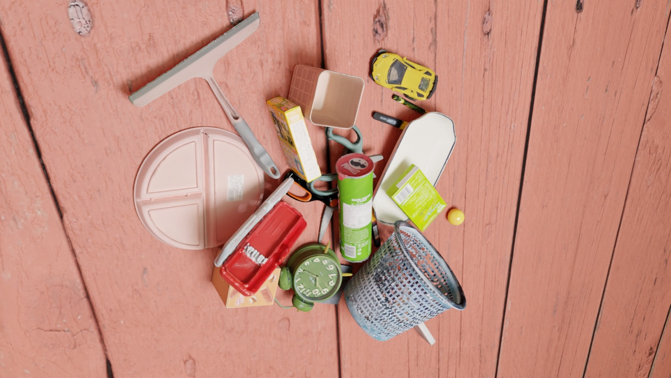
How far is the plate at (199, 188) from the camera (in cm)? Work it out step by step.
Edge pixels: (133, 188), (264, 188)
Real size across the view ~ 22.7 cm
Size in pixels = 264 - 133 = 131 px
Focal length ~ 480 px
Depth = focal length * real size / size in pixels = 480 * 22.7 / 131 = 83.2 cm
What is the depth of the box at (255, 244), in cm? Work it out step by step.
Edge pixels: (293, 181), (219, 271)
Real size across the view ~ 20.5 cm
Size in pixels = sqrt((293 - 219)**2 + (271 - 181)**2) = 117 px
Depth = focal length * real size / size in pixels = 480 * 20.5 / 117 = 84.1 cm
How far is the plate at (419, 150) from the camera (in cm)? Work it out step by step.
Edge pixels: (439, 112), (386, 224)
Real size across the view ~ 26.7 cm
Size in pixels = sqrt((439 - 386)**2 + (224 - 112)**2) = 124 px
Depth = focal length * real size / size in pixels = 480 * 26.7 / 124 = 103.4 cm
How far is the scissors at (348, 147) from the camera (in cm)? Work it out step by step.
Edge pixels: (307, 184), (363, 142)
Real size across the view ~ 13.5 cm
Size in pixels = sqrt((363 - 307)**2 + (184 - 142)**2) = 70 px
Depth = focal length * real size / size in pixels = 480 * 13.5 / 70 = 92.6 cm
